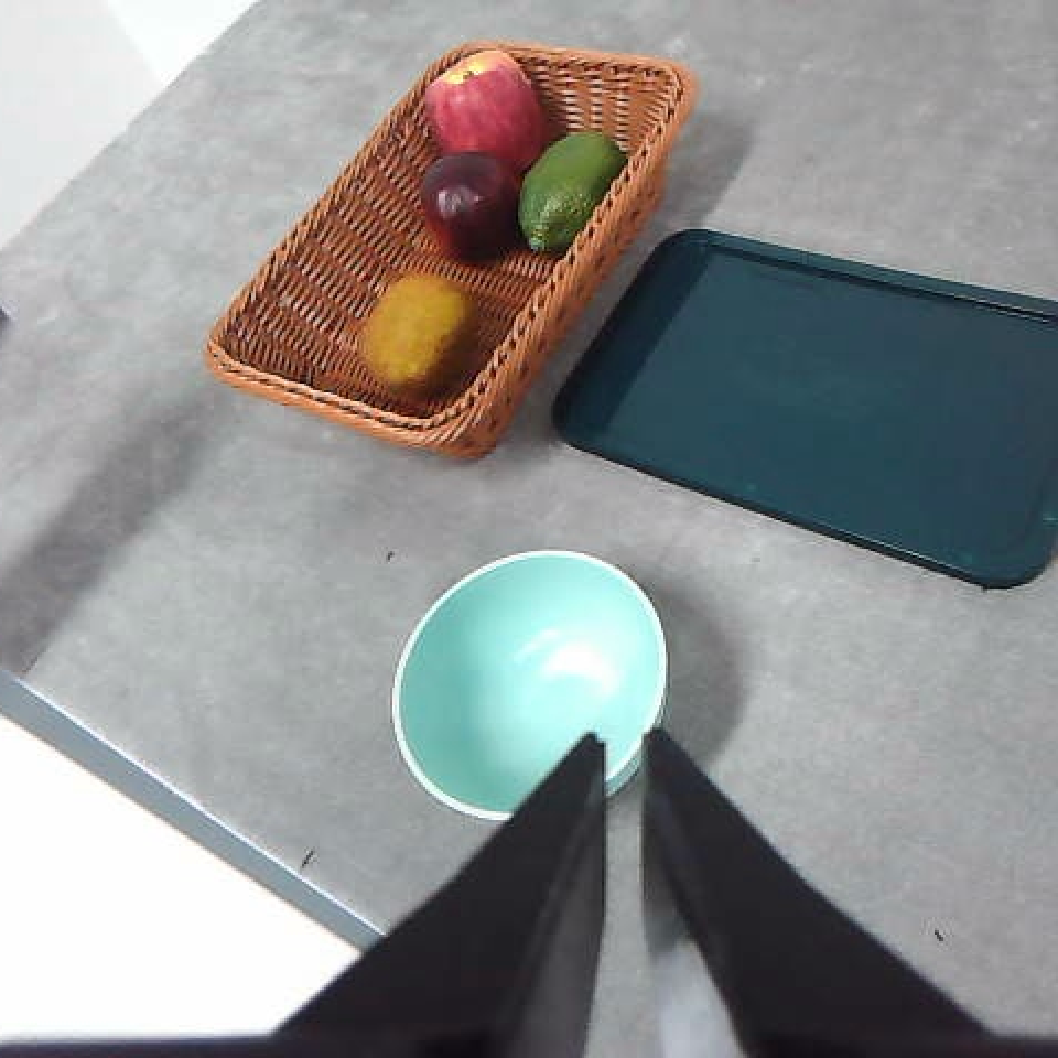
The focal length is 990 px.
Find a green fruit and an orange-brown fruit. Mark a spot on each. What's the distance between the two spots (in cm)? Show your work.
Green fruit: pixel (569, 190), depth ≈ 56.4 cm
Orange-brown fruit: pixel (419, 329), depth ≈ 54.1 cm
Offset across the image ≈ 11.6 cm
Depth offset = 56.4 − 54.1 = 2.3 cm
Total distance = √(offset across the image² + depth offset²) = √(11.6² + 2.3²) = 11.8 cm
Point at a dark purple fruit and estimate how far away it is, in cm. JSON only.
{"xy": [470, 203], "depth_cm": 57.5}
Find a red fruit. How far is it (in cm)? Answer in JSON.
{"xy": [486, 104], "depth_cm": 59.9}
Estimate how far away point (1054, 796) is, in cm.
39.3
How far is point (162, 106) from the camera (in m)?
0.834
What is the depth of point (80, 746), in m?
0.523
